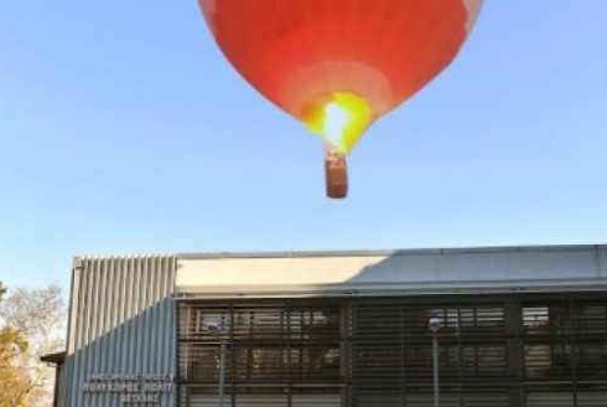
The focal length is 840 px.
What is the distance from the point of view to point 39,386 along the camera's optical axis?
59.0 m

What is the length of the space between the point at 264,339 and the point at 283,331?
2.50 feet

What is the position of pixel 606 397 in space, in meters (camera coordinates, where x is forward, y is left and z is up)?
(28.98, -10.68, -6.85)

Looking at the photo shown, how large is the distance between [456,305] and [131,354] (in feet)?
41.6

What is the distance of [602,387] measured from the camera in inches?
1144

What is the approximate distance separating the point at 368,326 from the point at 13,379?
31556 mm

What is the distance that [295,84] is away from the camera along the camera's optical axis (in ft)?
32.4

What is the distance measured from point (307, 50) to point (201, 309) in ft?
79.6

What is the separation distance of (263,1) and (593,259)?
78.5 ft

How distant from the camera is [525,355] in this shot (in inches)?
1179

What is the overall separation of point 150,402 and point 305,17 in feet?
84.3

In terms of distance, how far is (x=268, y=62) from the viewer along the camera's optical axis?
10.00 meters

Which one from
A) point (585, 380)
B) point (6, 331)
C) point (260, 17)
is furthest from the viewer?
point (6, 331)

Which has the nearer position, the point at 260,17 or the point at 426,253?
the point at 260,17

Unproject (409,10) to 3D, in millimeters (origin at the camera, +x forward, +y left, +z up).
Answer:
(9549, -1210, 2198)

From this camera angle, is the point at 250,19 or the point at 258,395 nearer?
the point at 250,19

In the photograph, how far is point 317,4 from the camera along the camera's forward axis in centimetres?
936

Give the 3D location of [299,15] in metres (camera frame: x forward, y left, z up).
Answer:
(9.45, 0.04, 2.10)

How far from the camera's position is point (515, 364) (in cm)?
2968

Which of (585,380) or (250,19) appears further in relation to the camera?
(585,380)

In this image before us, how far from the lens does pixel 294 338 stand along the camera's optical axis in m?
31.8

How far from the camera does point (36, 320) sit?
6021 centimetres

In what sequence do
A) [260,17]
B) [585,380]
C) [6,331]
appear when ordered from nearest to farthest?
1. [260,17]
2. [585,380]
3. [6,331]
